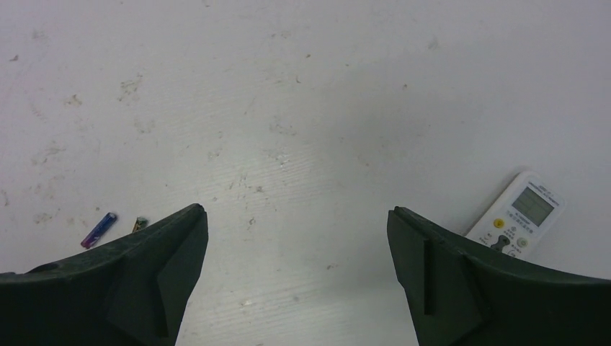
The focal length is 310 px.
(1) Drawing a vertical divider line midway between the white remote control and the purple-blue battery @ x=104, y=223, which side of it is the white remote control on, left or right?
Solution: right
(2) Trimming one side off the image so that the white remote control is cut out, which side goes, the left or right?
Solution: right
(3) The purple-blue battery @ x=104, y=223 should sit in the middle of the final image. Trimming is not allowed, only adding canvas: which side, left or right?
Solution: left
